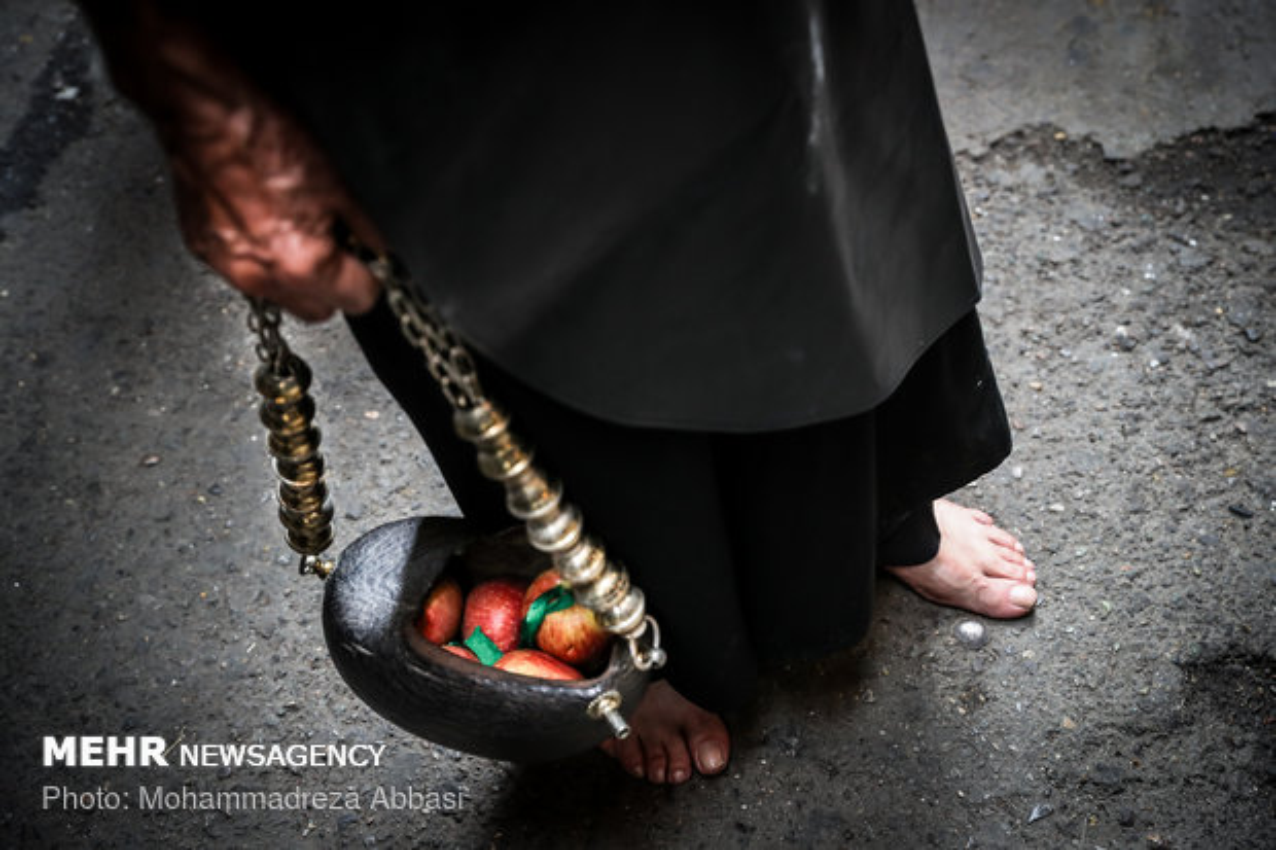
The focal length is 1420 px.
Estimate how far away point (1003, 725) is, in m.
1.199
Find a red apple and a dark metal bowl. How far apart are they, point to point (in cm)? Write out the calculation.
Red apple: pixel (566, 628), depth: about 101.8 cm
Dark metal bowl: pixel (439, 674), depth: about 96.2 cm
Difference in the image plane: about 8.7 cm
Depth difference = 101.8 - 96.2 = 5.6 cm
Distance = sqrt(difference in the image plane^2 + depth difference^2) = sqrt(8.7^2 + 5.6^2) = 10.3 cm
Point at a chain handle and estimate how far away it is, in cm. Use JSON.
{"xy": [517, 468], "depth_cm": 87.4}
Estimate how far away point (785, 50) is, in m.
0.806
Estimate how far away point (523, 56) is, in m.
0.753
